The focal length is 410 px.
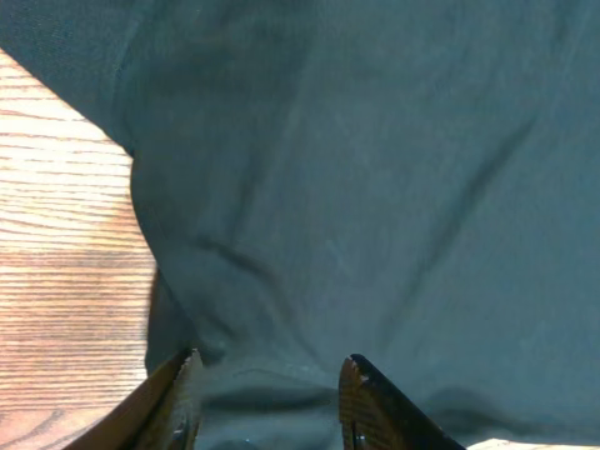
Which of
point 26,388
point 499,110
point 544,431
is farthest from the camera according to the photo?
point 544,431

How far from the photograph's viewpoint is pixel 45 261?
7.91 inches

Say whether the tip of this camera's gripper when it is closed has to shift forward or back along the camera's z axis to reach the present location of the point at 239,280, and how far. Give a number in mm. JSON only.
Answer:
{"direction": "forward", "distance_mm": 130}

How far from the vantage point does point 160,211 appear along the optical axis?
21.0cm

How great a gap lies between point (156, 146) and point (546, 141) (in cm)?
22.9

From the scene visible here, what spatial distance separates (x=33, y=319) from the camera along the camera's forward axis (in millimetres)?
204

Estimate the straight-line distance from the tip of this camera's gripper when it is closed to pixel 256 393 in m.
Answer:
0.157

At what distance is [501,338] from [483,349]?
15 mm

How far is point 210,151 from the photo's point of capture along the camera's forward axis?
0.693 feet

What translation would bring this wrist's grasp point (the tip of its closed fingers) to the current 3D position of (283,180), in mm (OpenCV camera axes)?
(-2, -58, 128)

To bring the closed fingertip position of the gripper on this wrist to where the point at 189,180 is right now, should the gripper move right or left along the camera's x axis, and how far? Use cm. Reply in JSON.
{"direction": "left", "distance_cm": 5.1}

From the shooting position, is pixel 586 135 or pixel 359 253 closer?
pixel 359 253

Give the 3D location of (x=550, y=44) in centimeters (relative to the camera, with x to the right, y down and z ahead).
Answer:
(14.6, -10.5, 24.5)

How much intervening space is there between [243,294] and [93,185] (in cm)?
9.8

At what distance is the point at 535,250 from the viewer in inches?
10.46

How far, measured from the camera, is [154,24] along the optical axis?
19.5cm

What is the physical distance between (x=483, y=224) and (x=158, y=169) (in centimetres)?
19.3

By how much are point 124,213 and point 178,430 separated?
0.503 ft

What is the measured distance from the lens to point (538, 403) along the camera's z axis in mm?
285

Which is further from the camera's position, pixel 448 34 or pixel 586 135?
pixel 586 135

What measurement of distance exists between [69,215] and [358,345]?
17.9cm

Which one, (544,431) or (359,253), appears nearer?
(359,253)

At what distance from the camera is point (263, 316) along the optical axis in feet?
0.760

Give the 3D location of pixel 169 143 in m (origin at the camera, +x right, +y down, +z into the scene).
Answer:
(-0.068, -0.042, 0.206)

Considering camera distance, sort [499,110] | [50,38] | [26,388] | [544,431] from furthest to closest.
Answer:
[544,431], [499,110], [26,388], [50,38]

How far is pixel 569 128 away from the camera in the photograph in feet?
0.841

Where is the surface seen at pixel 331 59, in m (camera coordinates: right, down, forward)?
(0.017, -0.089, 0.219)
